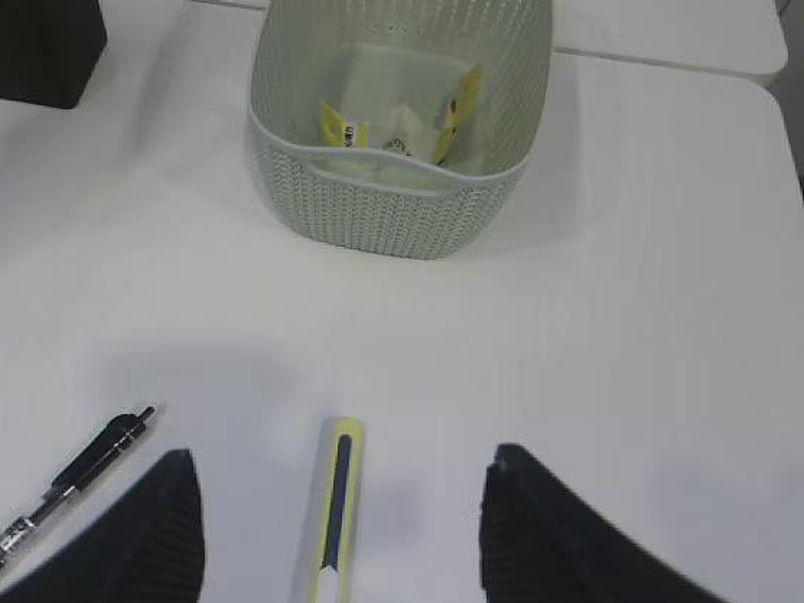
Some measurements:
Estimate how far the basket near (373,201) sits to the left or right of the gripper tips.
0.9 inches to the right

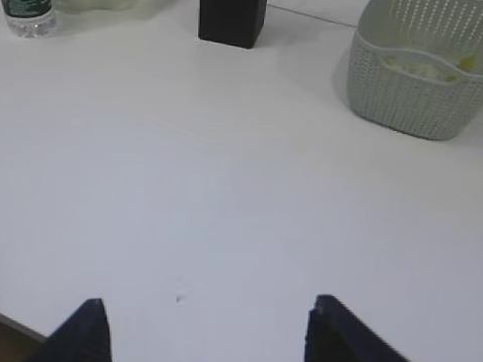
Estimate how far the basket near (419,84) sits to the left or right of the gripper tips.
8.4 inches to the right

